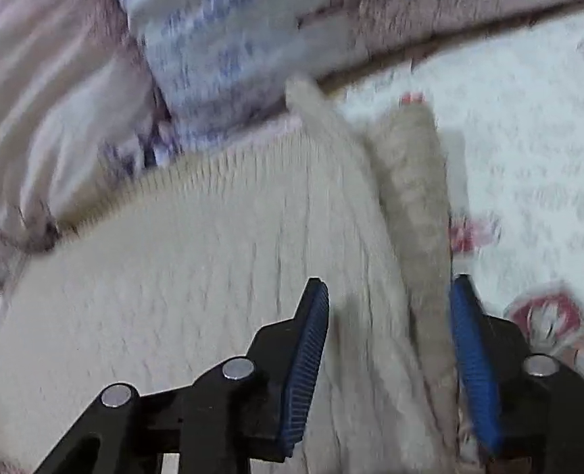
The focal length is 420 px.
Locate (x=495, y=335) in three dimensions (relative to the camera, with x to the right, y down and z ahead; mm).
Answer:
(45, 24, 86)

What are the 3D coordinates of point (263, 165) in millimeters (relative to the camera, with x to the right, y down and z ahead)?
(-17, -42, 246)

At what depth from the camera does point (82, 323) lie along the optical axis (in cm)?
27.1

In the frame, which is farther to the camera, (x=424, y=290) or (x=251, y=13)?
(x=251, y=13)

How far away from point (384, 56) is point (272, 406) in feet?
0.865

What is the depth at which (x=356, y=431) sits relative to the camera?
119 millimetres

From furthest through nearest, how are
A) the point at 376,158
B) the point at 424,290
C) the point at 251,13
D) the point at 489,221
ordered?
the point at 251,13 > the point at 376,158 > the point at 489,221 > the point at 424,290

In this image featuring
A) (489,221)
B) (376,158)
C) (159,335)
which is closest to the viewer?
(489,221)

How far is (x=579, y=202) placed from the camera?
13.6 cm

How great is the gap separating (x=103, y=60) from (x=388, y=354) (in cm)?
32.3

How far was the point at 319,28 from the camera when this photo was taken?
24.5 cm

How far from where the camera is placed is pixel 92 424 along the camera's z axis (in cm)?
7.0

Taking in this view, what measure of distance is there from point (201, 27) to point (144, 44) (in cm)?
6.3

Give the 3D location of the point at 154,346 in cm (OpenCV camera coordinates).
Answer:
(-7.5, 5.8, 20.8)

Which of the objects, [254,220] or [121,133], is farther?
[121,133]

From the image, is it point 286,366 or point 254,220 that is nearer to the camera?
point 286,366

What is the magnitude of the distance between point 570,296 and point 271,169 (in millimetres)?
171

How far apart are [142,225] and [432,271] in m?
0.220

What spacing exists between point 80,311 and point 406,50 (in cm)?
30.6

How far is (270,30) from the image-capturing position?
0.824 ft

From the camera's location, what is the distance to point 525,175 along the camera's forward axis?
15.9 cm

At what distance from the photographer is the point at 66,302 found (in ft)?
1.005

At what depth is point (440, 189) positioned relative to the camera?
163mm
